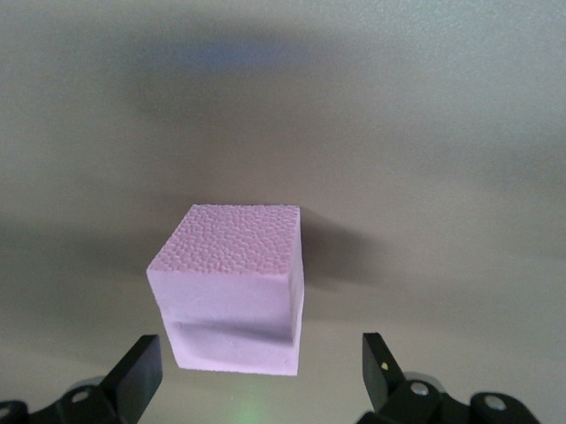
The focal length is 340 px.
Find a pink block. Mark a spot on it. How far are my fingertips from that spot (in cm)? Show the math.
Where the fingertips would meet: pixel (262, 337), depth ~ 16.4 cm
Pink block: pixel (226, 280), depth ~ 12.7 cm
Forward = object depth - fingertip depth = 12.7 - 16.4 = -3.7 cm
Right of the fingertips ~ -1.1 cm
Down from the fingertips ~ -3.5 cm
Total distance = sqrt(forward**2 + right**2 + down**2) = sqrt((-3.7)**2 + (-1.1)**2 + (-3.5)**2) = 5.2 cm
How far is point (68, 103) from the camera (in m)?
0.163
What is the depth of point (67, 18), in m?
0.144
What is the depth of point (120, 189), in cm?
18.3
